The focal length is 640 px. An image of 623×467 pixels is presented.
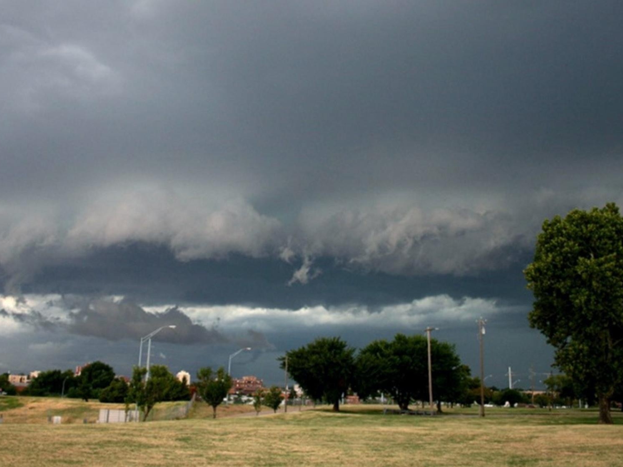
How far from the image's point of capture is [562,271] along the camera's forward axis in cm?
5329

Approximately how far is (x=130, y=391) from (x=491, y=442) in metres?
41.0

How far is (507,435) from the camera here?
37.5 meters

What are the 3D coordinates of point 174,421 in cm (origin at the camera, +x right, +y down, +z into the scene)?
(-1148, 1572, 5323)

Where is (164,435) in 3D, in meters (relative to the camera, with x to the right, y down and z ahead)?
(-7.52, 10.34, 32.46)

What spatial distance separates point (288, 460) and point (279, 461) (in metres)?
0.58

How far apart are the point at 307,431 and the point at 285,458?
1604 centimetres

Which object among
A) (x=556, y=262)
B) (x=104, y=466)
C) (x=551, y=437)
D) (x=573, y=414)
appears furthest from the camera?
(x=573, y=414)

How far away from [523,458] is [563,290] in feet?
91.7

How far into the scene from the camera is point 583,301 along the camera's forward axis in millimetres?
50179

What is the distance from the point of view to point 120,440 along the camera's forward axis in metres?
28.5

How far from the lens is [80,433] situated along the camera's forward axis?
3099 cm

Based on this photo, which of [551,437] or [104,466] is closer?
[104,466]

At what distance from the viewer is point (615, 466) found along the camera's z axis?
2313cm

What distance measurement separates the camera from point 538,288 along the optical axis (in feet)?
178

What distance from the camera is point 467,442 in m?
33.9

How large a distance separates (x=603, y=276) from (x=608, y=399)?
1037 cm

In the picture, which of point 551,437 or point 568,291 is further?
point 568,291

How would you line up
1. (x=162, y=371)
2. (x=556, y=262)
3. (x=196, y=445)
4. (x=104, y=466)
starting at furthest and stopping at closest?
(x=162, y=371)
(x=556, y=262)
(x=196, y=445)
(x=104, y=466)

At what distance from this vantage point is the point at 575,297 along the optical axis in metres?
51.0

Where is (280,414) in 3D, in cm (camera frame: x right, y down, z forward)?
(-336, 1938, 6855)

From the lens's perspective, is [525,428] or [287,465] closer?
[287,465]

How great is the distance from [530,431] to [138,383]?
3875cm
